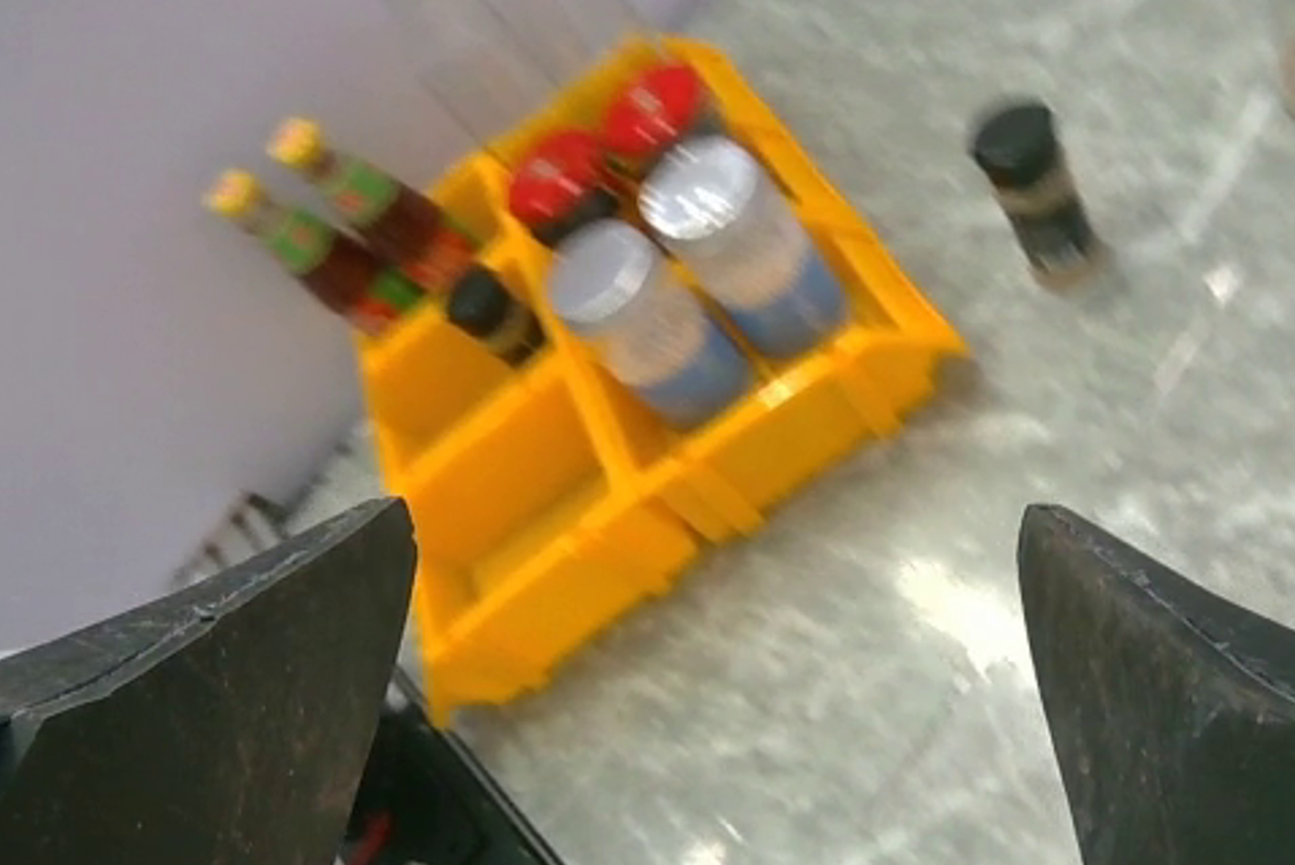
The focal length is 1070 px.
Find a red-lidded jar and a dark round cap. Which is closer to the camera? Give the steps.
Red-lidded jar: at (559, 196), depth ~ 58.7 cm
Dark round cap: at (1017, 150), depth ~ 48.4 cm
Compare the depths: 48.4 < 58.7
Closer: dark round cap
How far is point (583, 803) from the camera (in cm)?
54.0
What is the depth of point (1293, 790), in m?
0.072
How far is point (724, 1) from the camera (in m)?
0.869
